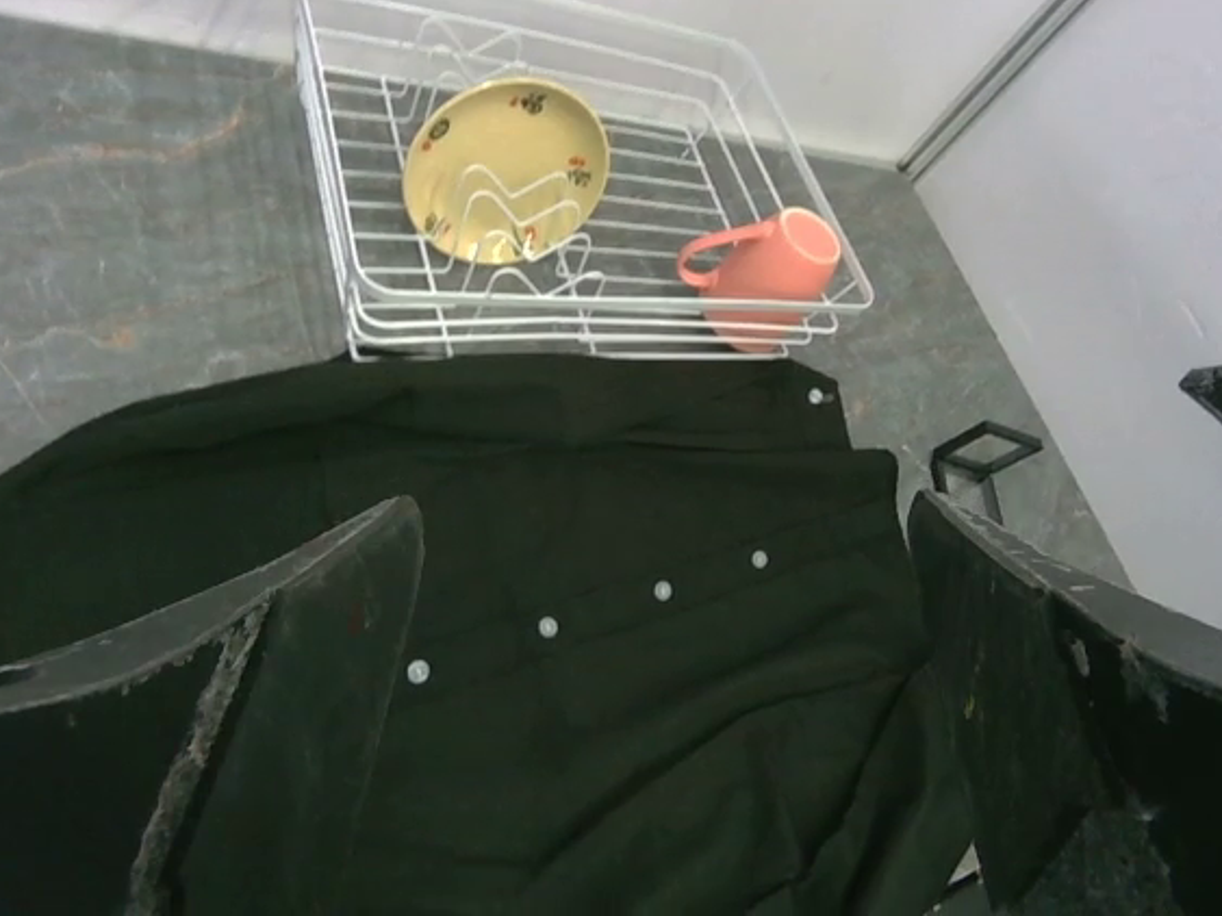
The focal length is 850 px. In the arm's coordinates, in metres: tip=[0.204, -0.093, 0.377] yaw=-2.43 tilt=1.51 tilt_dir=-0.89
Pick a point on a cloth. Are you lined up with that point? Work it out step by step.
Cloth: at (667, 708)
Spot straight below the gripper: (329, 824)
Error right in the image ≈ 0.182 m
Error up in the image ≈ 0.078 m
Image right, in the arm's axes = (cos(yaw), sin(yaw)) = (cos(-2.43), sin(-2.43)) = (-0.757, -0.653)
Image up, in the arm's axes = (-sin(yaw), cos(yaw)) = (0.653, -0.757)
Move = error right × image right + error up × image up = 0.182 × (-0.757, -0.653) + 0.078 × (0.653, -0.757) = (-0.087, -0.178) m
Goal = tip + move = (0.204, -0.093) + (-0.087, -0.178) = (0.117, -0.271) m
Length of the move = √((-0.087)² + (-0.178)²) = 0.198 m
Lined up (within 0.02 m)? 0.198 ≥ 0.02, so no
